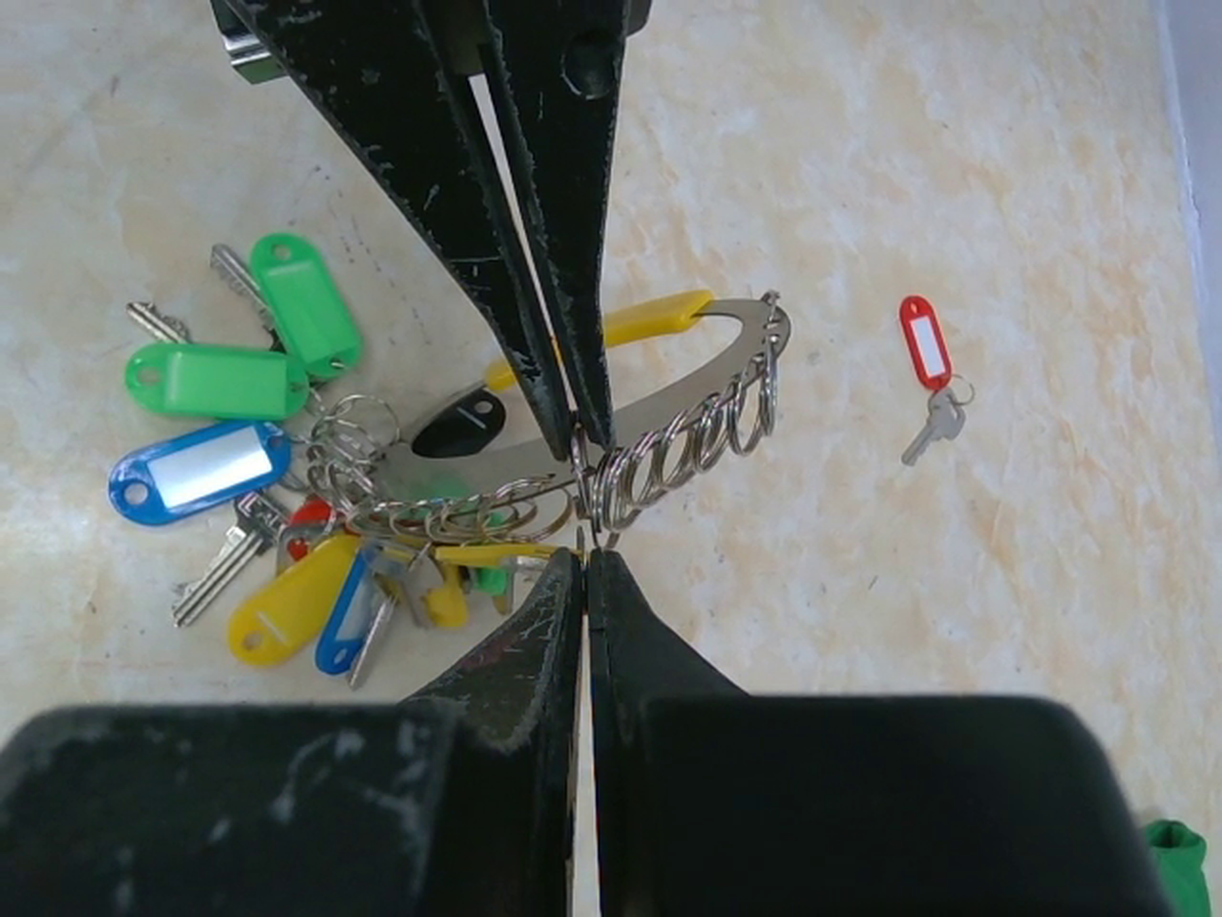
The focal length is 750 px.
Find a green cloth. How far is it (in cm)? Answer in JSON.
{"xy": [1177, 849], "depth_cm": 38.5}
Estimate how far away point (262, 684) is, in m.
0.219
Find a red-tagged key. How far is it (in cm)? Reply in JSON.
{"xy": [923, 333], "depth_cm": 37.3}
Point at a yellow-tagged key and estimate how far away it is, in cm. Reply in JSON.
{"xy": [287, 612], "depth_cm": 21.9}
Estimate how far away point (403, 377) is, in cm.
25.1
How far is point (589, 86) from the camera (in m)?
0.098
